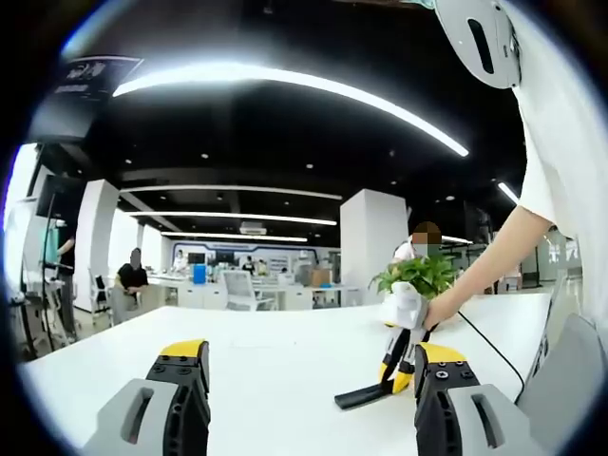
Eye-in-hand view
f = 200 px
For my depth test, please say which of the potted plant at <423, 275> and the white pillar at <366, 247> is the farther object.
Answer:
The white pillar lies farther out.
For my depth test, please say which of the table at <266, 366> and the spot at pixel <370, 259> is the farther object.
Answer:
The spot at pixel <370, 259> lies farther out.
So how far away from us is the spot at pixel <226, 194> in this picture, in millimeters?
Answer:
Close to 3506 mm.
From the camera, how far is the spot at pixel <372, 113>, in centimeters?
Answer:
It's about 177 cm away.
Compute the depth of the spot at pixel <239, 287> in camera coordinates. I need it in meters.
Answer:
It's roughly 2.01 m from the lens.
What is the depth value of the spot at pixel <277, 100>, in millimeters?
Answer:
About 1607 mm.
